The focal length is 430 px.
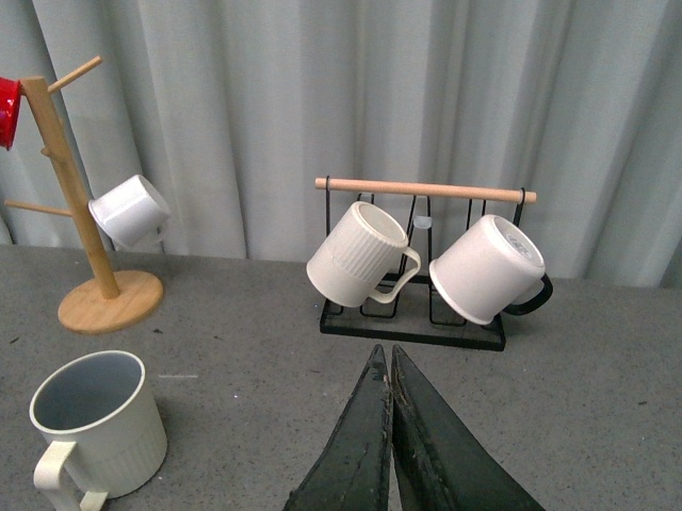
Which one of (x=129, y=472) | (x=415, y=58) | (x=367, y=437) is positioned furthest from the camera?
(x=415, y=58)

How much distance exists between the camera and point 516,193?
460 mm

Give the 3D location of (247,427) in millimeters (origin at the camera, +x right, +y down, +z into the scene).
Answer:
(-92, 163, 412)

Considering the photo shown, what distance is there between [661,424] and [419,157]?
39.9 cm

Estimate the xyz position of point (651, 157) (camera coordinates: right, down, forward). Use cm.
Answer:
(41.5, -13.9, 56.3)

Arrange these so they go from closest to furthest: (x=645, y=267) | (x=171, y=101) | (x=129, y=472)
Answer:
(x=129, y=472) < (x=171, y=101) < (x=645, y=267)

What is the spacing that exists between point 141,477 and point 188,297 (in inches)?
10.96

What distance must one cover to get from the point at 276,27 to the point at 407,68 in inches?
6.44

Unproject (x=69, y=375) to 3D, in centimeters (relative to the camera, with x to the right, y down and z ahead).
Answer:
(-22.5, 9.5, 34.8)

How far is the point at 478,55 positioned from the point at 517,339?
35.8cm

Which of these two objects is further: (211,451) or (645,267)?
(645,267)

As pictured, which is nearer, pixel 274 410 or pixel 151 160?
pixel 274 410

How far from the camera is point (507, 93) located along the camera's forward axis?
20.66 inches

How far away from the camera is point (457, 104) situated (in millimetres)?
569

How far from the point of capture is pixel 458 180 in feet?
2.03

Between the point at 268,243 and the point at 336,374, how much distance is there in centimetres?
27.6

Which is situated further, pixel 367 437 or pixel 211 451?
pixel 211 451

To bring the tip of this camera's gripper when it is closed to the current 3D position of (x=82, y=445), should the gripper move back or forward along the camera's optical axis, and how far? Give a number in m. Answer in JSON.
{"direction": "forward", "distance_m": 0.202}

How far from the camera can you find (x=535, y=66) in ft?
1.67

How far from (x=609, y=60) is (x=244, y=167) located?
485mm

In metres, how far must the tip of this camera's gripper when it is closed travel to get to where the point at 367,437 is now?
0.03

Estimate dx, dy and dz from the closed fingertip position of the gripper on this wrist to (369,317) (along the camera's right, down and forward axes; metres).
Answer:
(0.028, 0.052, 0.449)

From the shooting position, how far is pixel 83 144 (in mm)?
583

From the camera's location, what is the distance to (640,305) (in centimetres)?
58.3

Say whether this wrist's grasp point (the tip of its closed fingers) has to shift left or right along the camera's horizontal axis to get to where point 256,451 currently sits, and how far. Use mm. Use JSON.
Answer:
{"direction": "left", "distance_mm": 87}

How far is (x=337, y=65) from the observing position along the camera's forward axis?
0.52 metres

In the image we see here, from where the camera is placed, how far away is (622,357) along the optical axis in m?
0.49
